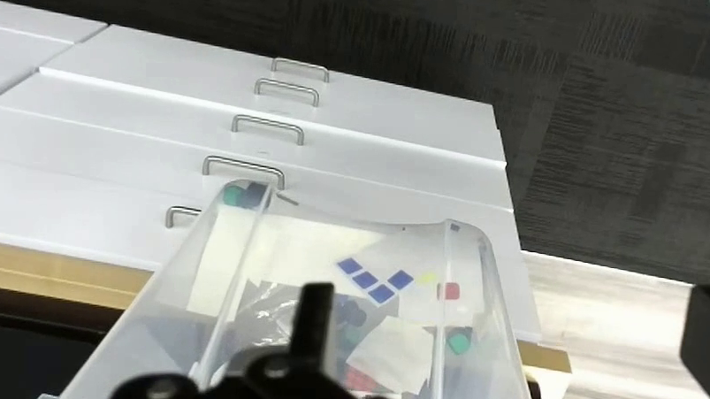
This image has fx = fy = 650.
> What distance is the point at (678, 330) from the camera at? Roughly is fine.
Somewhere near 5 feet.
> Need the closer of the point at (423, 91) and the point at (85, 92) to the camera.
Looks like the point at (85, 92).
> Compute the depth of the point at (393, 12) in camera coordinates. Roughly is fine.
It's 4 feet away.
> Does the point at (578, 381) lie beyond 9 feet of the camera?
No
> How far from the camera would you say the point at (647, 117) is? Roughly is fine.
Roughly 5 feet from the viewpoint.
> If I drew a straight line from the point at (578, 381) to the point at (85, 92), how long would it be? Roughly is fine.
They're about 5 feet apart.
